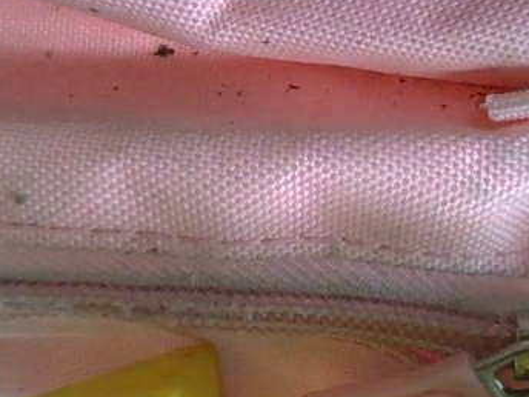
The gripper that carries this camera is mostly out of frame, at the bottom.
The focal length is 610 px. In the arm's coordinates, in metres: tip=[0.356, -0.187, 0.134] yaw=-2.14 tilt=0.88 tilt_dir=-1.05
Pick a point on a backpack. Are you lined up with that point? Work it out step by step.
Backpack: at (348, 85)
Going straight down, the gripper lands at: (363, 379)
Gap right in the picture ≈ -0.016 m
Gap up in the picture ≈ 0.037 m
Picture right, in the arm's axes = (cos(yaw), sin(yaw)) = (cos(-2.14), sin(-2.14)) = (-0.539, -0.842)
Picture up, in the arm's axes = (-sin(yaw), cos(yaw)) = (0.842, -0.539)
Move = gap right · picture right + gap up · picture up = -0.016 · (-0.539, -0.842) + 0.037 · (0.842, -0.539) = (0.040, -0.006) m
Target = tip + move = (0.356, -0.187) + (0.040, -0.006) = (0.396, -0.193) m
Distance to move = √(0.040² + (-0.006)²) = 0.040 m
Lined up (within 0.02 m)? 0.040 ≥ 0.02, so no
